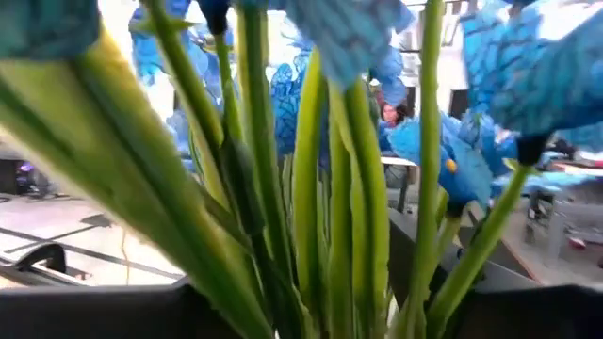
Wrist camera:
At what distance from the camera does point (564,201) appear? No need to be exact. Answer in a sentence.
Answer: The camera is separated from point (564,201) by 100 in.
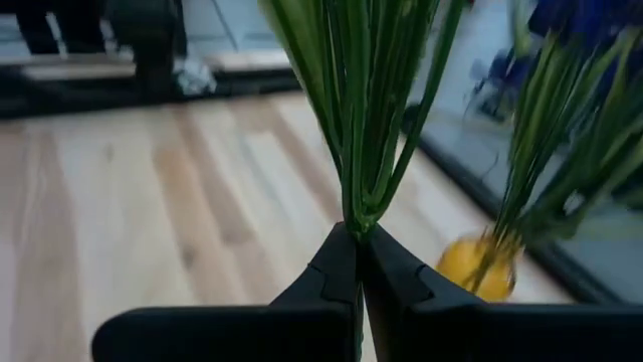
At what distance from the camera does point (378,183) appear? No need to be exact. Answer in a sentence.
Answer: The camera is separated from point (378,183) by 4 in.
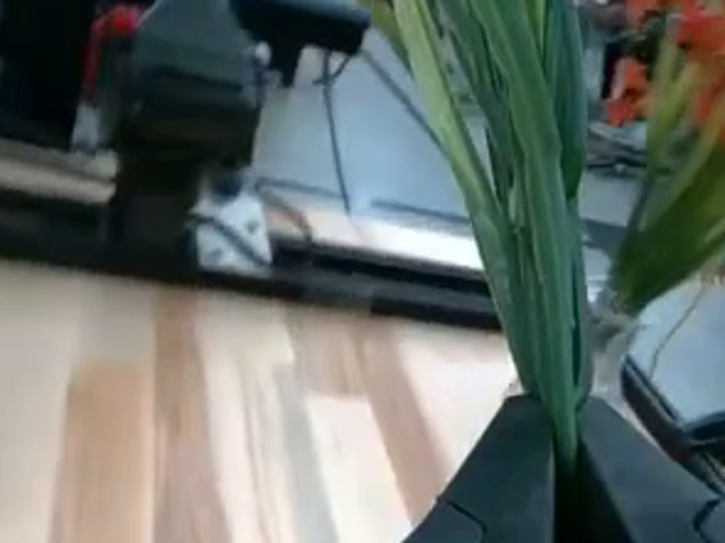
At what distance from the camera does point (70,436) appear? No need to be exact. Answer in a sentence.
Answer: The camera is separated from point (70,436) by 17 in.
